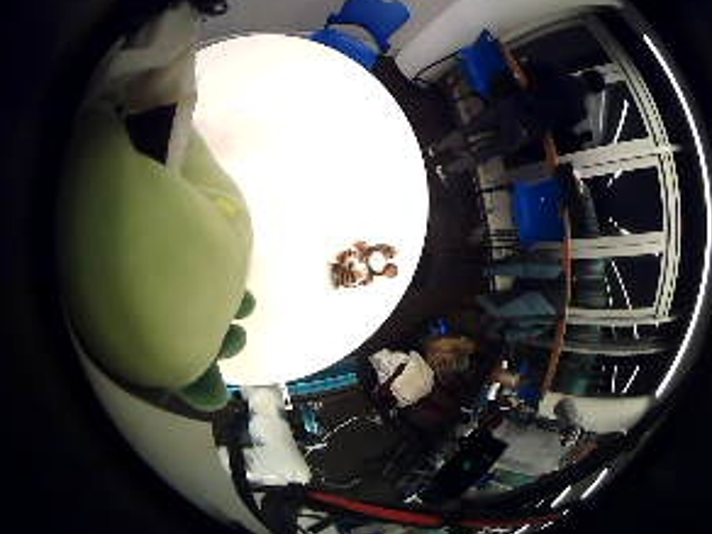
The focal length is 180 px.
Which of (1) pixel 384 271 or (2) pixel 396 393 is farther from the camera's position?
(2) pixel 396 393

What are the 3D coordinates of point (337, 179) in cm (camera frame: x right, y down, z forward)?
(-5.6, -23.4, 45.5)

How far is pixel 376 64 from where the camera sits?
3.766 ft

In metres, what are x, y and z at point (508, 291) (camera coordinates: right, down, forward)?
(1.139, 0.245, 1.095)

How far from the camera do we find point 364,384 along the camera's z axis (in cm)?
137.2

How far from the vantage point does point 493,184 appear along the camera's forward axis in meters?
1.87

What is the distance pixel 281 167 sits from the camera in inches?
15.60

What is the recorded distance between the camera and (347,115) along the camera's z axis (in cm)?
43.7

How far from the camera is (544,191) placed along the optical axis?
72.0 centimetres

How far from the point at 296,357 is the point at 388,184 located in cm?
56.1

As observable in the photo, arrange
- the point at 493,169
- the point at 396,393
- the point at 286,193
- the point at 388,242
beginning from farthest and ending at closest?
the point at 493,169
the point at 396,393
the point at 388,242
the point at 286,193

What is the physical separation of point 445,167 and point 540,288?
1.54m

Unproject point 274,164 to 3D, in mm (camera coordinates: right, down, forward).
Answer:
(-213, -240, 388)

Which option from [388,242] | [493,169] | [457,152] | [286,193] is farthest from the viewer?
[493,169]

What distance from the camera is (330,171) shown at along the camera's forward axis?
17.51 inches

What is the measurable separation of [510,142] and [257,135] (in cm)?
167.1

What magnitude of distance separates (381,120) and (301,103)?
276 mm

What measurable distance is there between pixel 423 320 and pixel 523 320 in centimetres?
85.6

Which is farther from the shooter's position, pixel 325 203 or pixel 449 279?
pixel 449 279

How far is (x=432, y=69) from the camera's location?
3.394 ft

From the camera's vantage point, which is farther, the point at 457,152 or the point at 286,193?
the point at 457,152

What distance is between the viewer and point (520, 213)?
0.90 m

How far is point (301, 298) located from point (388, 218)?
0.34 m
